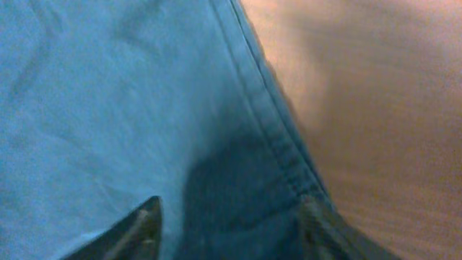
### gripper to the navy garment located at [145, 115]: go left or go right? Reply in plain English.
Relative to my fingers, the navy garment is on my left.

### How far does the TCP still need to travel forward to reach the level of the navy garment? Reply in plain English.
The fingertips would draw level with the navy garment after a forward move of 6 cm.

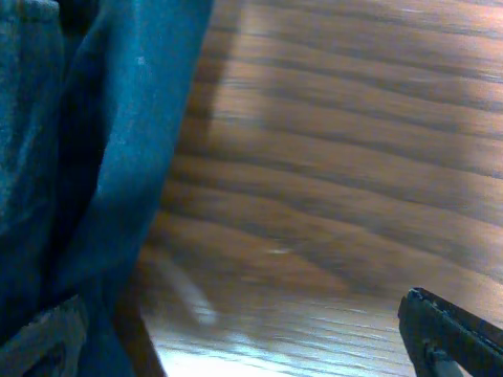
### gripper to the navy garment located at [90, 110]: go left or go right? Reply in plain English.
Relative to my fingers, the navy garment is on my left.

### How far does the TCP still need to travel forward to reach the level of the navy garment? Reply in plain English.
The fingertips would draw level with the navy garment after a forward move of 4 cm.

